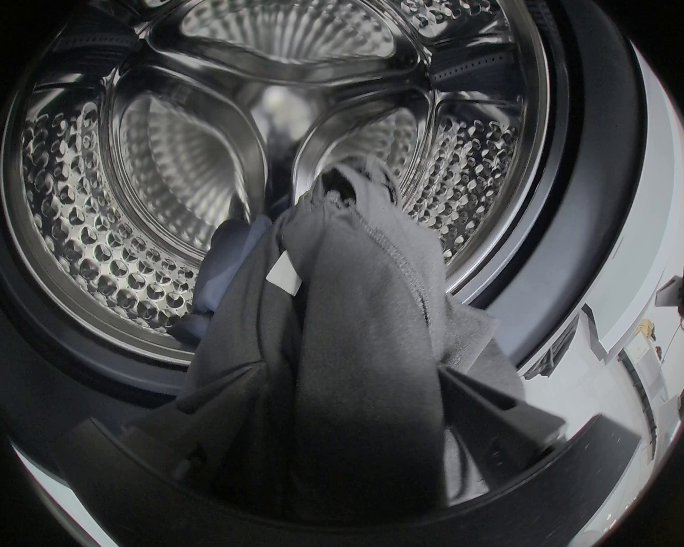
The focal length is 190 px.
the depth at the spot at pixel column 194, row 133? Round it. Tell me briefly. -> It's about 0.15 m away.
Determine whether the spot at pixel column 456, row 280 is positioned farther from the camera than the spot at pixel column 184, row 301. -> No
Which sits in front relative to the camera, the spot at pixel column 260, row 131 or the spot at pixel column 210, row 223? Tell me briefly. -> Looks like the spot at pixel column 260, row 131.
